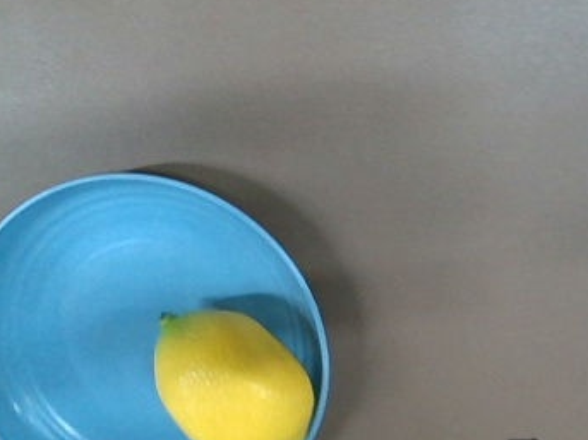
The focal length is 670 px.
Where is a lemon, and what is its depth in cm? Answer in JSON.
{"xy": [234, 386], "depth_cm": 30.0}
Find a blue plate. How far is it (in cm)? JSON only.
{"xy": [72, 279], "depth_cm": 35.3}
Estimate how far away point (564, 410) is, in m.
0.355
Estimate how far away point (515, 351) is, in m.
0.350
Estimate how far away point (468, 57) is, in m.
0.320
